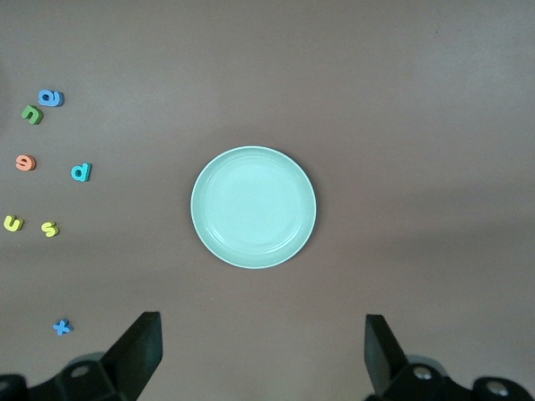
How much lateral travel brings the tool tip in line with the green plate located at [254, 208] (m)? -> left 0.043
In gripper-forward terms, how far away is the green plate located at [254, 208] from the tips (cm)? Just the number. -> 40.8
